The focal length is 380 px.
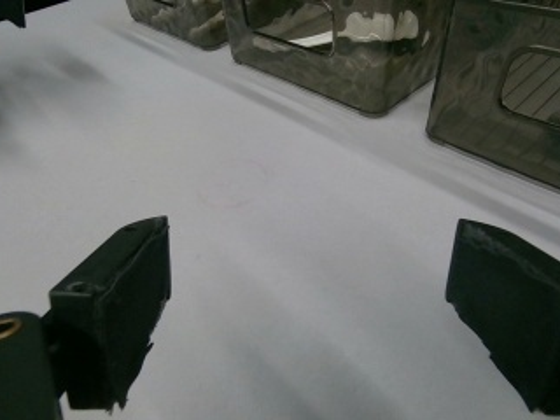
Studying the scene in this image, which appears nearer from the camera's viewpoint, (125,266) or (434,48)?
(125,266)

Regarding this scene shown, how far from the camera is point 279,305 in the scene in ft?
0.51

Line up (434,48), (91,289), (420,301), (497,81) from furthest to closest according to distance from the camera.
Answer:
(434,48)
(497,81)
(420,301)
(91,289)

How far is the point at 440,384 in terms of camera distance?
12.8 cm

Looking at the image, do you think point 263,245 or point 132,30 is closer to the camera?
point 263,245

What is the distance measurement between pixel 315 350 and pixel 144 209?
0.12 meters

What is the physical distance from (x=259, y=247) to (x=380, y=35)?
0.13 metres

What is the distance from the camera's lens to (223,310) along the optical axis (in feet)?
0.51

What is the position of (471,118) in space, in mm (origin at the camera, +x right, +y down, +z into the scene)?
(96, -46, 192)

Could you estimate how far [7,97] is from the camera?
322mm

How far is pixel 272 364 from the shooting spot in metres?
0.14

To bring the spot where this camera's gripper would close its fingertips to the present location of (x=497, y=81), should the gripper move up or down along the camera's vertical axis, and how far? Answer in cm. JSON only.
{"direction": "up", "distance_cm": 6.4}

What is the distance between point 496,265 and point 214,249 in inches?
4.95

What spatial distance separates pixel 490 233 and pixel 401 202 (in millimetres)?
103

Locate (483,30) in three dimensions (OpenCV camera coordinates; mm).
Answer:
(88, -77, 165)

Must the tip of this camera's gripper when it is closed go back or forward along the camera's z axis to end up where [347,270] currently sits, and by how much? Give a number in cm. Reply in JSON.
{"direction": "forward", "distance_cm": 5.0}

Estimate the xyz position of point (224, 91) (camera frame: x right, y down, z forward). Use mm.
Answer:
(-41, -88, 282)

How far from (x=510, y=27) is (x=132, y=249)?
0.558 feet

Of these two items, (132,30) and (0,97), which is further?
(132,30)

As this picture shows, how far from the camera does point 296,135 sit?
23.4 cm

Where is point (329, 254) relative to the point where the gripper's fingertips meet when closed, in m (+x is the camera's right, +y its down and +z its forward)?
(0.016, 0.013, 0.057)

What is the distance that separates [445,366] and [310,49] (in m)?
0.20

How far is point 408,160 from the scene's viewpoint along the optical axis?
207 mm

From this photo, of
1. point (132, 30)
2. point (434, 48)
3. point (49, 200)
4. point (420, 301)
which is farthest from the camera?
point (132, 30)

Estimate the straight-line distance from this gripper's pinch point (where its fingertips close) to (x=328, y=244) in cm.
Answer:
6.4

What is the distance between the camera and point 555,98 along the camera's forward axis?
0.755 ft

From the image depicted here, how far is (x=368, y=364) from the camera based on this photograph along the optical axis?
0.443 feet
